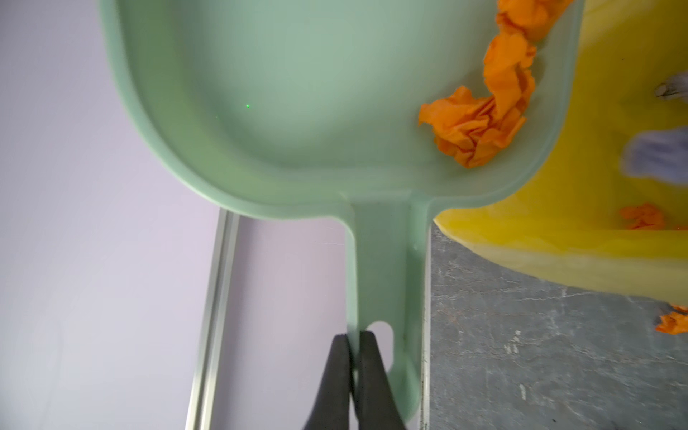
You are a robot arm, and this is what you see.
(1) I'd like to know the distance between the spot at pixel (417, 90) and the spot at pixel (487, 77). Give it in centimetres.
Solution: 2.8 centimetres.
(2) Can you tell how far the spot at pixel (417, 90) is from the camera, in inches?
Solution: 4.1 inches.
